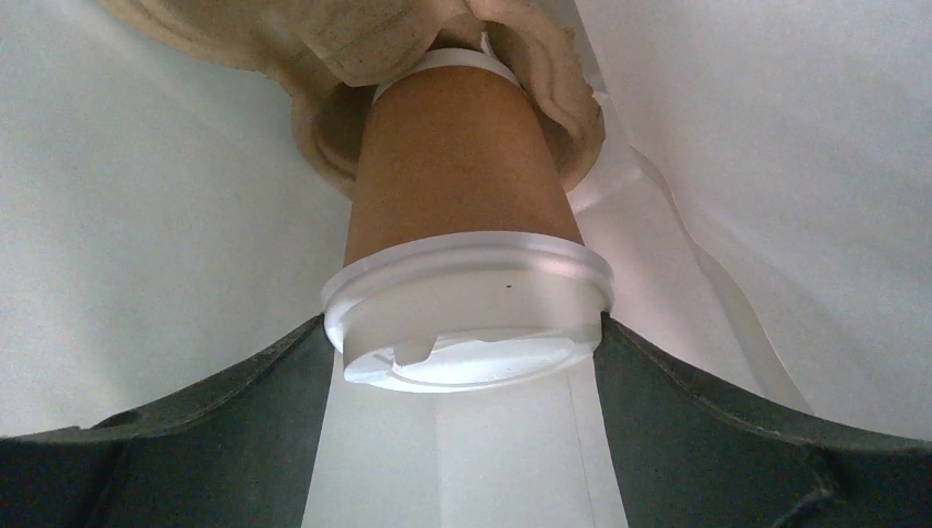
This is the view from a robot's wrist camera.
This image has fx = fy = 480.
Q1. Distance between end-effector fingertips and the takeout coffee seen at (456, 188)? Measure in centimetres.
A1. 4.3

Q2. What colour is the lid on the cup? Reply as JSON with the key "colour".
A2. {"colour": "white"}

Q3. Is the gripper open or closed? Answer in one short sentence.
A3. The gripper is partly open, with its fingers on either side of the lid.

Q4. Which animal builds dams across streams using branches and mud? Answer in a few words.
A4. The beaver

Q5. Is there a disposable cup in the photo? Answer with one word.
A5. Yes

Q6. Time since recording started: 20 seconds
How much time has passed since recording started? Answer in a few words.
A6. 20 seconds

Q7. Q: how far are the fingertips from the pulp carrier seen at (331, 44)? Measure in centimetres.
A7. 10.7

